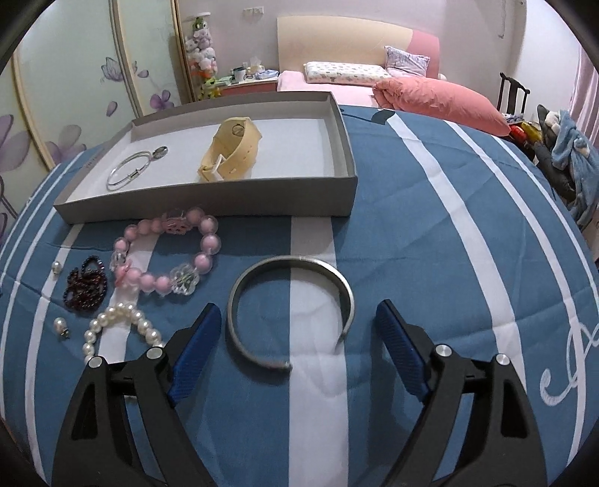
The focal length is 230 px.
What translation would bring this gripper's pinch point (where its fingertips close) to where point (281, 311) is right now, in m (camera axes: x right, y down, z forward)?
(-0.011, 0.001, -0.007)

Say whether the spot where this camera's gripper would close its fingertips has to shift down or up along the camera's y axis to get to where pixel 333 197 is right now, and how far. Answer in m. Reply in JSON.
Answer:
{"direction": "up", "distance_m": 0.066}

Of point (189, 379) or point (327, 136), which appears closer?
point (189, 379)

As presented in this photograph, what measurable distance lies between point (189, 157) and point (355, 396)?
26.5 cm

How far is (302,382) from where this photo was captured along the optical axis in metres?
0.10

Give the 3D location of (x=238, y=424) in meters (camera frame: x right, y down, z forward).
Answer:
(-0.030, 0.088, 0.084)

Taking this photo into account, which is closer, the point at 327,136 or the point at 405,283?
the point at 405,283

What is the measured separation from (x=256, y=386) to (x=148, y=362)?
0.06m

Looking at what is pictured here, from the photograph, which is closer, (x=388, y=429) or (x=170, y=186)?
(x=388, y=429)

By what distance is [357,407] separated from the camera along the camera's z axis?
8.9 centimetres

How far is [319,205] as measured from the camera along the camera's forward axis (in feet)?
0.50

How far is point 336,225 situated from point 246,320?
86 millimetres

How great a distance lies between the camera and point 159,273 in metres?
0.14

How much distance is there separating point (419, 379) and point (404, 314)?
0.194 ft

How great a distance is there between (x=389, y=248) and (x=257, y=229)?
91 mm

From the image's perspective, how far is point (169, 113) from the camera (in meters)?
0.28

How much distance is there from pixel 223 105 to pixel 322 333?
0.31 m

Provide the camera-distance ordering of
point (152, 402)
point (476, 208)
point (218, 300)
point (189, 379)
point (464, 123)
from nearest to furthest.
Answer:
point (152, 402), point (189, 379), point (218, 300), point (476, 208), point (464, 123)

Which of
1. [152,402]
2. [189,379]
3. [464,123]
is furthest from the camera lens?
[464,123]

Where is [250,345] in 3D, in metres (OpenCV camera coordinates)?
(-0.025, 0.054, 0.111)

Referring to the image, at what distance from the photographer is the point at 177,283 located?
0.13m

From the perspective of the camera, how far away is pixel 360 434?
79mm

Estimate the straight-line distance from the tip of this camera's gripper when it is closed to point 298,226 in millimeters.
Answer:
56

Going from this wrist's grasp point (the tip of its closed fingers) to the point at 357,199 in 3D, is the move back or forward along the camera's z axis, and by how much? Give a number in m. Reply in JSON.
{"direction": "forward", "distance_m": 0.046}

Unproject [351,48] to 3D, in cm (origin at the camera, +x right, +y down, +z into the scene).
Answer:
(45.1, -167.2, 141.7)

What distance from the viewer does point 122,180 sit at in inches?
7.97

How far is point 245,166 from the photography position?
0.17 m
